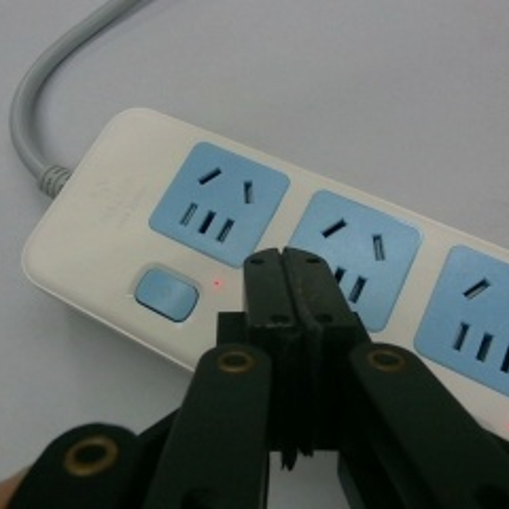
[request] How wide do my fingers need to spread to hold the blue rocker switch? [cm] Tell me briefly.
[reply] That'd be about 1.2 centimeters.
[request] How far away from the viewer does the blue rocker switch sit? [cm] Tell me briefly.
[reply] About 13.5 centimeters from the camera.
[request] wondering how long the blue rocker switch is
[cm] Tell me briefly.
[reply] Estimated 1.8 centimeters.
